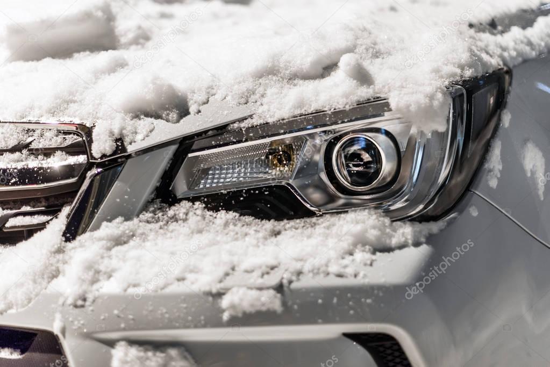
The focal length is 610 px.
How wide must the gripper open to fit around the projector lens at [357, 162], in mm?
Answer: 75
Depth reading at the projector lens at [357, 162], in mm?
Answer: 802
